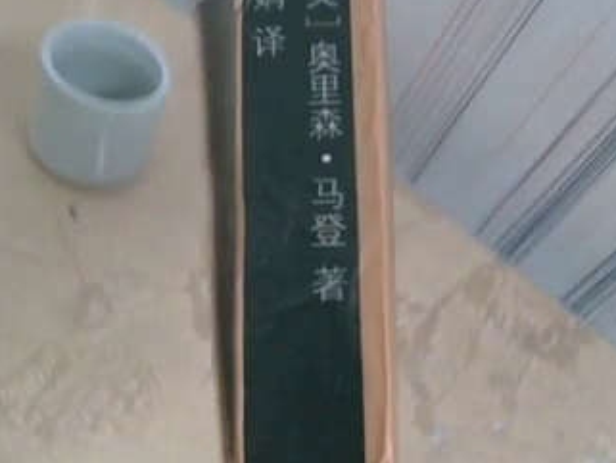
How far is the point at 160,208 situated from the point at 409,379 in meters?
0.193

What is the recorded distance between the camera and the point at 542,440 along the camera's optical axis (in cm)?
48.5

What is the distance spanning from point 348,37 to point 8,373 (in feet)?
1.166

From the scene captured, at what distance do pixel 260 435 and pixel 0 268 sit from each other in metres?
0.388

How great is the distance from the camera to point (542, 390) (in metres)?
0.512

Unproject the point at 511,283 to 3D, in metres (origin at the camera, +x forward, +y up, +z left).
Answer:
(0.570, -0.040, -0.155)

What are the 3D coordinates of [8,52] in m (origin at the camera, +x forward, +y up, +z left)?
(0.518, 0.122, 0.206)

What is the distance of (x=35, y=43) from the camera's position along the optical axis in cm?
53.4

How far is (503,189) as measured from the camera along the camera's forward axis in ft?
2.062

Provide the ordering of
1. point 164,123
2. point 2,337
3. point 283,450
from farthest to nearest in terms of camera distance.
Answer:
point 164,123
point 2,337
point 283,450

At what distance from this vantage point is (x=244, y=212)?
0.222 ft

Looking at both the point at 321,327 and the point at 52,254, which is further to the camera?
the point at 52,254

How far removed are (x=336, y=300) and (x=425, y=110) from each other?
0.584 m

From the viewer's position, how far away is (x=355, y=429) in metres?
0.062

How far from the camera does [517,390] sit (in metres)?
0.503

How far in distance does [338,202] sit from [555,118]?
0.548 meters

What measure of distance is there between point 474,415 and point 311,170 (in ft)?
1.442

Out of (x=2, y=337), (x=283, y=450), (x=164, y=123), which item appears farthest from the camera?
(x=164, y=123)

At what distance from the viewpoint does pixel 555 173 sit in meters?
0.597

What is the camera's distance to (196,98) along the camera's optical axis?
0.563 m

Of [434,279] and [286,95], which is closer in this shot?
[286,95]

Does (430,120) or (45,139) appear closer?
(45,139)

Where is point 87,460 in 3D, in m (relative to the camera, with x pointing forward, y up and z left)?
(0.365, -0.113, 0.109)
